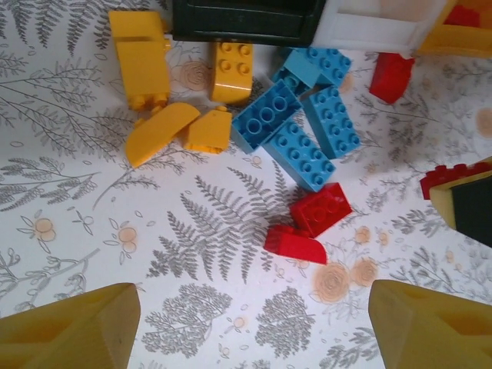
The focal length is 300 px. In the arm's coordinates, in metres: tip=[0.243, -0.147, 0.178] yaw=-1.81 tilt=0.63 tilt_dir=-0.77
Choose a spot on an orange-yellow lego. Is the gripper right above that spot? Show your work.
Orange-yellow lego: pixel (233, 63)
Going straight down, the gripper lands at: (184, 242)
Gap right in the image ≈ 0.036 m
Gap up in the image ≈ 0.148 m
Image right, in the arm's axes = (cos(yaw), sin(yaw)) = (cos(-1.81), sin(-1.81)) = (-0.237, -0.972)
Image up, in the arm's axes = (-sin(yaw), cos(yaw)) = (0.972, -0.237)
Move = gap right × image right + gap up × image up = 0.036 × (-0.237, -0.972) + 0.148 × (0.972, -0.237) = (0.135, -0.070) m
Target = tip + move = (0.243, -0.147) + (0.135, -0.070) = (0.378, -0.217) m
Length of the move = √(0.135² + (-0.070)²) = 0.152 m
Lined up (within 0.02 m)? 0.152 ≥ 0.02, so no
